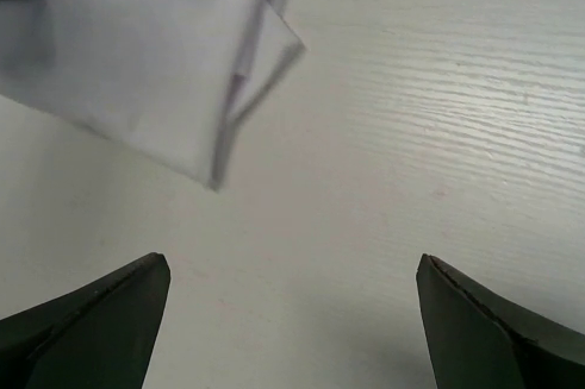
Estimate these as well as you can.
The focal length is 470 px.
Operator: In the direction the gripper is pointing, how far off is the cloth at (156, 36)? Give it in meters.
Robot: 0.197
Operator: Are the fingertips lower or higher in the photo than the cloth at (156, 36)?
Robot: lower
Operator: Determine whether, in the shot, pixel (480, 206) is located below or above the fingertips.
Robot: above
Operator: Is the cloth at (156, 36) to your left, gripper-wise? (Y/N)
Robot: Y
